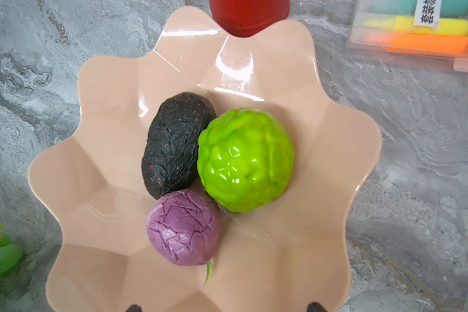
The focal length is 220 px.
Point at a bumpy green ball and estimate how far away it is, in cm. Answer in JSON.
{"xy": [245, 149], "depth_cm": 13.7}
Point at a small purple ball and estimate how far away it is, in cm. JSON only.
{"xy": [183, 219], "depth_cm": 15.6}
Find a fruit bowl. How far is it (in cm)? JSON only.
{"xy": [281, 262], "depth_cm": 16.3}
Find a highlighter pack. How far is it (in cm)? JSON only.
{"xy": [443, 31], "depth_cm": 19.9}
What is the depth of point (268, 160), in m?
0.139
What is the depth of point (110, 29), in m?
0.299
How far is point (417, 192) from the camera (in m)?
0.189
